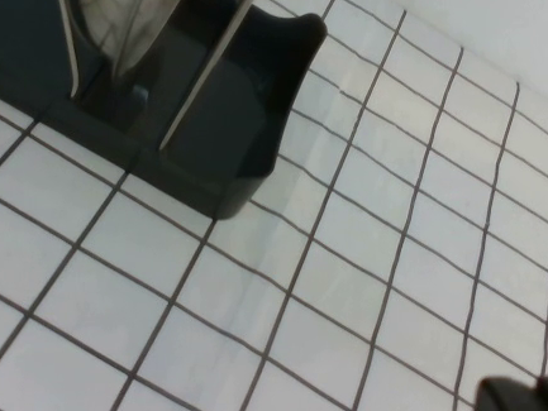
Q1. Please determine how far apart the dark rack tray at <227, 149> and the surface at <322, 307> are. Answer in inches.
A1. 3.8

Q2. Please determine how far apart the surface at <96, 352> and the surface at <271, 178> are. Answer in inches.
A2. 5.6

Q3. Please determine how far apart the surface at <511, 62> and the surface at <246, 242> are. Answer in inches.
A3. 11.3

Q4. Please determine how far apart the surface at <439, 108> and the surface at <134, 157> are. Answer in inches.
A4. 9.3

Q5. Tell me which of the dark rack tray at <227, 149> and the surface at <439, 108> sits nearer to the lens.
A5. dark rack tray at <227, 149>

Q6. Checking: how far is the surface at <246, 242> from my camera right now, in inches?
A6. 14.9

